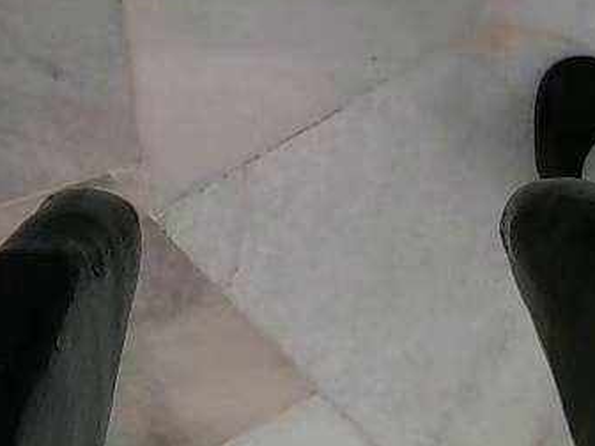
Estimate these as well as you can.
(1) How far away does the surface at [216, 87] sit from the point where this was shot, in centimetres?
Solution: 65.1 centimetres
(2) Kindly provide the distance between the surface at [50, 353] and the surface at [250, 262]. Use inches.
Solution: 24.2 inches
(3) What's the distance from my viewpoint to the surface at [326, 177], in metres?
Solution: 0.648 metres
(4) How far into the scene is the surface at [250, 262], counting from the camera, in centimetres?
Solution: 67.8 centimetres
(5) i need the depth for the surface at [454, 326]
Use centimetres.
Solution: 65.3 centimetres
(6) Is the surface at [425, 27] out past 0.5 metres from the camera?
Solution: yes
